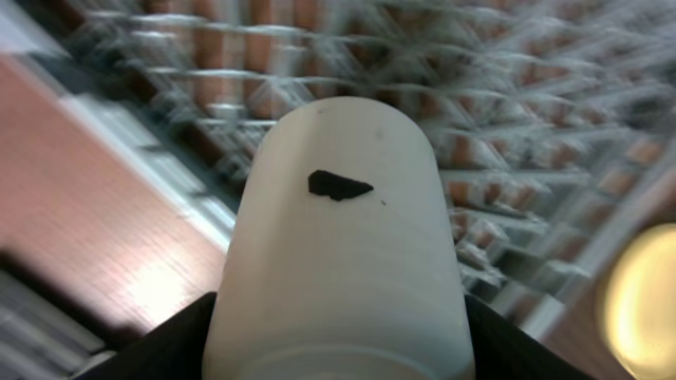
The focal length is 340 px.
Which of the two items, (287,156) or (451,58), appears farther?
(451,58)

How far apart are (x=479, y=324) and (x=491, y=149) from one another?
28.7cm

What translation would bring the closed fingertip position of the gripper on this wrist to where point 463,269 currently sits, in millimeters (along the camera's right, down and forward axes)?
(122, 45, 244)

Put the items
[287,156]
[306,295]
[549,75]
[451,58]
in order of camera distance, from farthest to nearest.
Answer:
[549,75] > [451,58] > [287,156] > [306,295]

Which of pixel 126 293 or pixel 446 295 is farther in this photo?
pixel 126 293

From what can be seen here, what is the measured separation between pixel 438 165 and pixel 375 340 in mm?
286

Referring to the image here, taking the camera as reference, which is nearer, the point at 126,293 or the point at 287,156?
the point at 287,156

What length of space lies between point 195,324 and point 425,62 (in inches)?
11.75

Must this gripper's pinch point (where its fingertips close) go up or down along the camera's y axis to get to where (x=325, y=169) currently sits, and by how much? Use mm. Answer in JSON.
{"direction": "up", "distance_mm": 39}

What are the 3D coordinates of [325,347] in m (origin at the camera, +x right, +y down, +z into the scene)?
(-0.003, 0.028, 0.061)

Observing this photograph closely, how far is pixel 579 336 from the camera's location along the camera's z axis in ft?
1.258

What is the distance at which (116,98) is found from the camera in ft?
0.720

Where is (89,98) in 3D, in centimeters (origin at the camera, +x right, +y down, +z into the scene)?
(-13.5, -4.9, 18.3)

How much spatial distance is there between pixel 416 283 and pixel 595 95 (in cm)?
39.7

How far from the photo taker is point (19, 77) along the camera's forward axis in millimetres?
252

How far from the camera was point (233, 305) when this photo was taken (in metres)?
0.072

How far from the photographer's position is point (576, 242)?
11.39 inches

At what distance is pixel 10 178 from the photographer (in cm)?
25.5

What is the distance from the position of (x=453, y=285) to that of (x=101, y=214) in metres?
0.289

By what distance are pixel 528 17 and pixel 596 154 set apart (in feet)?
0.506

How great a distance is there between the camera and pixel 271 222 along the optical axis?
8.0 centimetres

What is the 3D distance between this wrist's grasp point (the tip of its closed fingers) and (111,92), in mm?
217

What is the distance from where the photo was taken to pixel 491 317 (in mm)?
78

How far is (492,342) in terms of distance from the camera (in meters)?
0.072

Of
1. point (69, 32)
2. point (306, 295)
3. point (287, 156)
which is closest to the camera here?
point (306, 295)

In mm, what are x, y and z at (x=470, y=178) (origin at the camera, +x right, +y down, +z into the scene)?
(126, -11, 333)

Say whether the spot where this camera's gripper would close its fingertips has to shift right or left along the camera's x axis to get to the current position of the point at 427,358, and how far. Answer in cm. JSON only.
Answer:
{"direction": "right", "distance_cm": 1.7}
